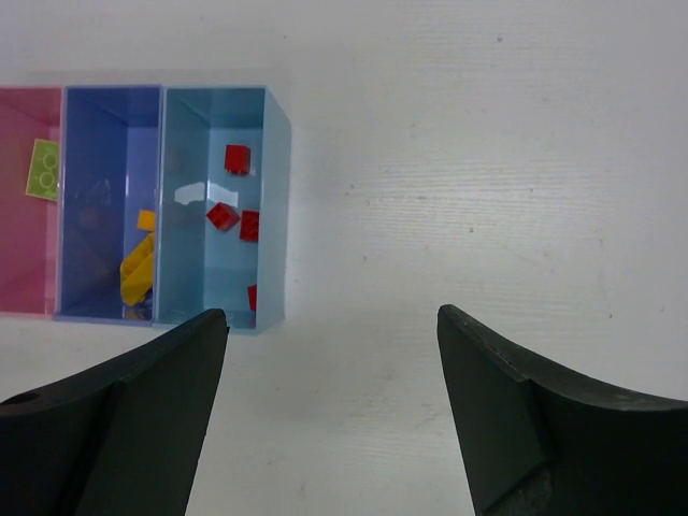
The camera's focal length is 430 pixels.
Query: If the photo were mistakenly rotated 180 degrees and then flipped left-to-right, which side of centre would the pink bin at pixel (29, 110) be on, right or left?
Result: left
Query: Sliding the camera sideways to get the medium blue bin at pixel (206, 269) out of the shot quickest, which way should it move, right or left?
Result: right
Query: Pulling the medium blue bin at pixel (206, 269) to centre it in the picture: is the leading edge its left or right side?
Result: right
